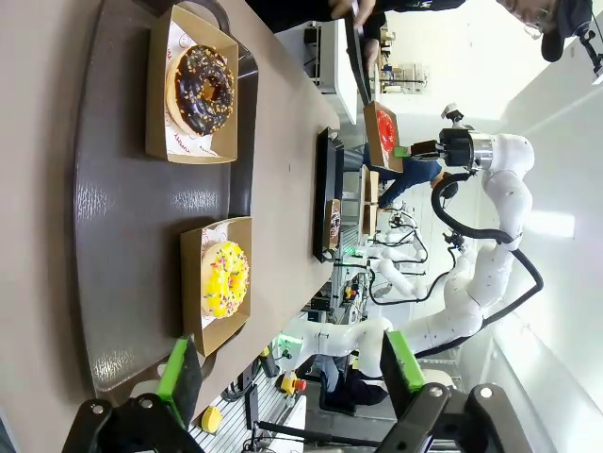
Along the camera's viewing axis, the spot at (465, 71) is 370.2cm out.
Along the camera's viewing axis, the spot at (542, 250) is 252.5cm out.
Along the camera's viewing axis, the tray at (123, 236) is 26.6cm out.
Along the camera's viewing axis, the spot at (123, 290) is 27.0cm out.
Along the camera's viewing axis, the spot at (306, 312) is 277.7cm out.
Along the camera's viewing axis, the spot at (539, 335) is 236.9cm out.
